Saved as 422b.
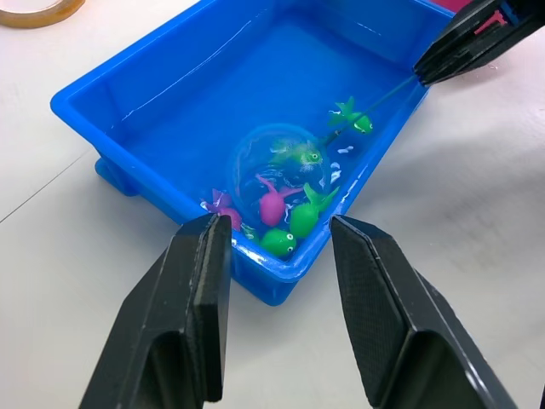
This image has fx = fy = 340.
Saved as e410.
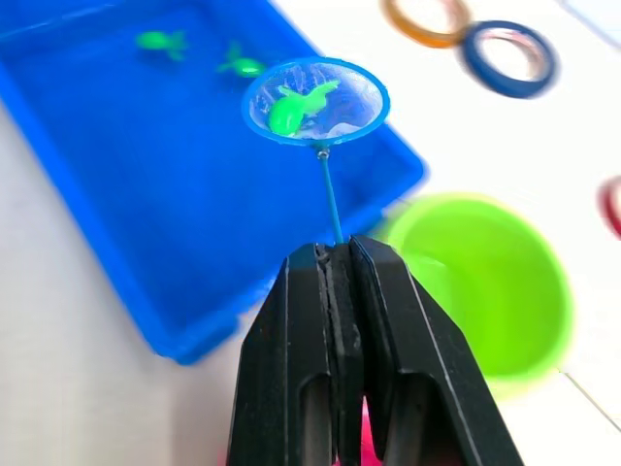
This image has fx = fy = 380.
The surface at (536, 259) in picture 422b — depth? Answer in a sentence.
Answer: Seen from the camera, the surface at (536, 259) in picture 422b lies at a depth of 0.265 m.
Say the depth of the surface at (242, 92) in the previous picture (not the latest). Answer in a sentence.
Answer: The z-distance from the camera to the surface at (242, 92) in the previous picture (not the latest) is 0.295 m.
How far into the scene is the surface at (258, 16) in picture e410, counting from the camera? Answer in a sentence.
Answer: The surface at (258, 16) in picture e410 has a depth from the camera of 0.313 m.
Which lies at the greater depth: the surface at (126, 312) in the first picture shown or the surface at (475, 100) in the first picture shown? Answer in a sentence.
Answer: Seen from the camera, of the surface at (126, 312) in the first picture shown and the surface at (475, 100) in the first picture shown the further one is the surface at (475, 100) in the first picture shown.
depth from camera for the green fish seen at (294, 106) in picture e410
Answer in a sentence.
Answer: The green fish seen at (294, 106) in picture e410 is at a depth of 0.191 m.
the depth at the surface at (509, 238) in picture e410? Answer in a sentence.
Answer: The camera is separated from the surface at (509, 238) in picture e410 by 0.245 m.
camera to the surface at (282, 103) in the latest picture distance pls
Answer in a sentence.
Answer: The camera sees the surface at (282, 103) in the latest picture at a depth of 0.193 m.
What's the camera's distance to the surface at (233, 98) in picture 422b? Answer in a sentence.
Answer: The distance between the camera and the surface at (233, 98) in picture 422b comes out to 0.291 m.
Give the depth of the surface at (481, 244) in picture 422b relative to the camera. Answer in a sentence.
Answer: The distance between the camera and the surface at (481, 244) in picture 422b comes out to 0.269 m.
